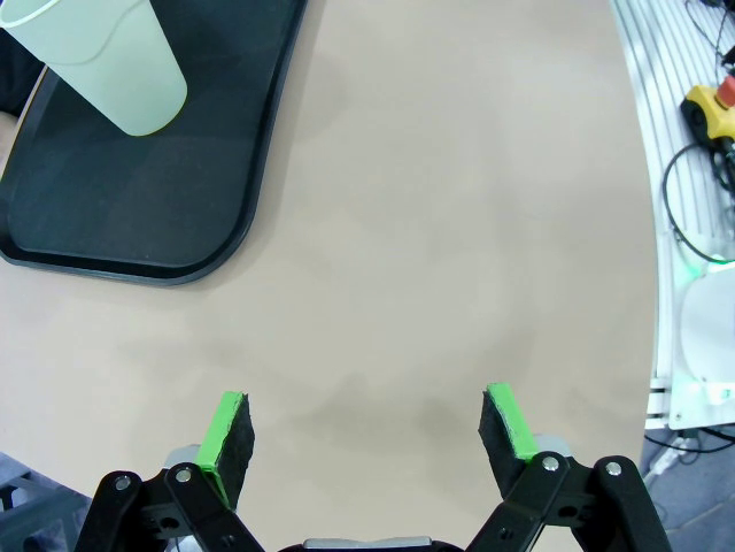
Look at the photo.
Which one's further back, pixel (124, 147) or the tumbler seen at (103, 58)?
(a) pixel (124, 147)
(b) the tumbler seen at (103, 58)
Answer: a
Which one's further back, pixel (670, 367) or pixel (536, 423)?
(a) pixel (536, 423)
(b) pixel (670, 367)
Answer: b
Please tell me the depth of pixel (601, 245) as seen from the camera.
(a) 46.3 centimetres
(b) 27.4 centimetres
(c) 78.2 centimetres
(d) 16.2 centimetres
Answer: b
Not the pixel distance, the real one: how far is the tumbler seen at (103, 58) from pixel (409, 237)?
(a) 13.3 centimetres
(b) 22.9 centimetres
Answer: b
